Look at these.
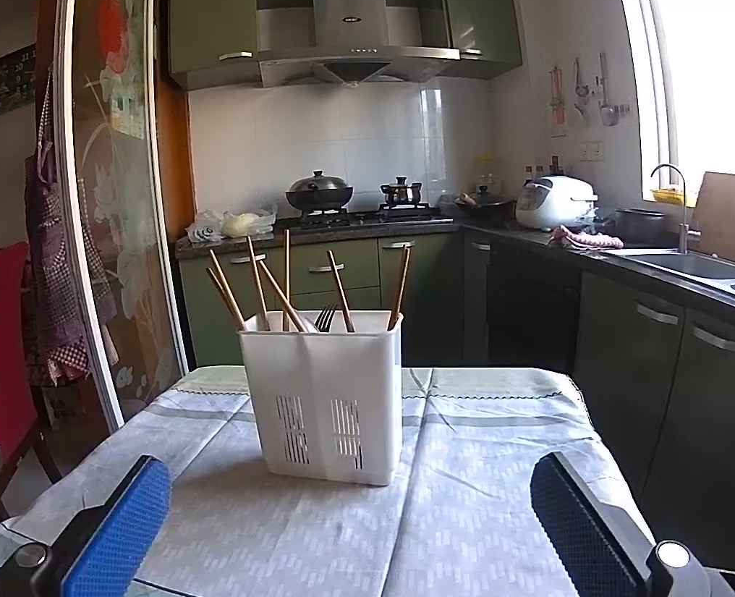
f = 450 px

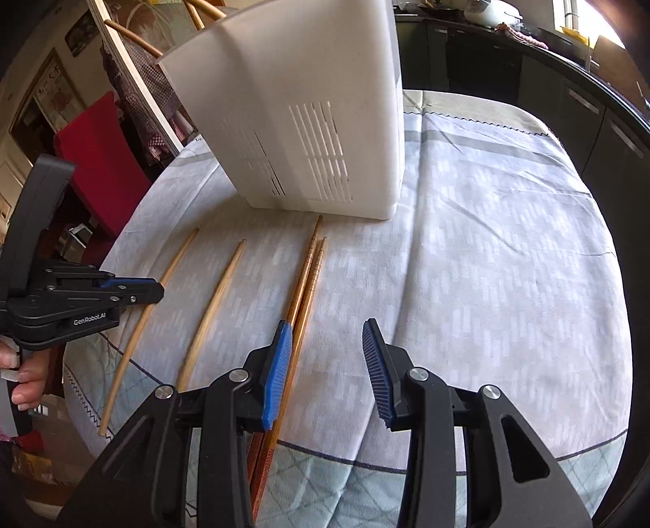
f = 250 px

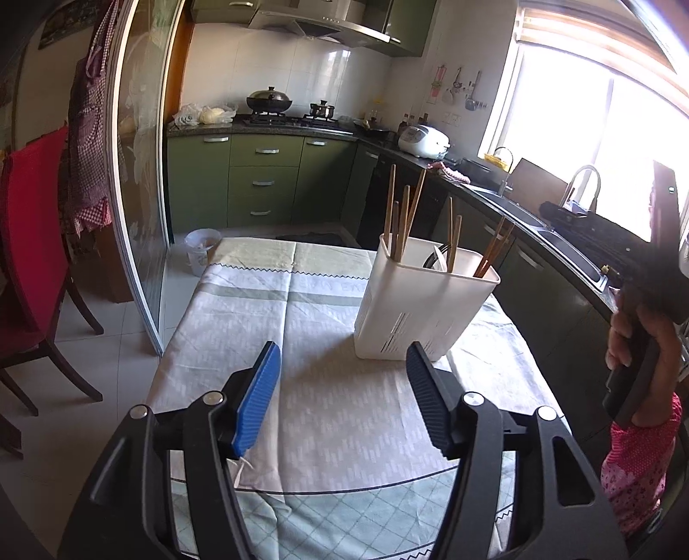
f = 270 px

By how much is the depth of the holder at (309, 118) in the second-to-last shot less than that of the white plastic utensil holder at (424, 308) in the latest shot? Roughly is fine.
16 centimetres.

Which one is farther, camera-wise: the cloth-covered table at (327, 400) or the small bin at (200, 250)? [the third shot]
The small bin.

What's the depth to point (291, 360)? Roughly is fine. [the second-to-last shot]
14 centimetres.

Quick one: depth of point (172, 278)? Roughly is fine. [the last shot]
132 centimetres.

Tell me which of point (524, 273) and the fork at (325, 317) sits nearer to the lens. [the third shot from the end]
The fork at (325, 317).

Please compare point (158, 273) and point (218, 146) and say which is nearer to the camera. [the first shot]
Point (158, 273).

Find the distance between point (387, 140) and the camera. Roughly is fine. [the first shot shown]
236 centimetres.

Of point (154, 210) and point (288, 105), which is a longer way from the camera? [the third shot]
Point (288, 105).

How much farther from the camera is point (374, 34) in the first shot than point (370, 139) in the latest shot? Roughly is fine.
29 centimetres.

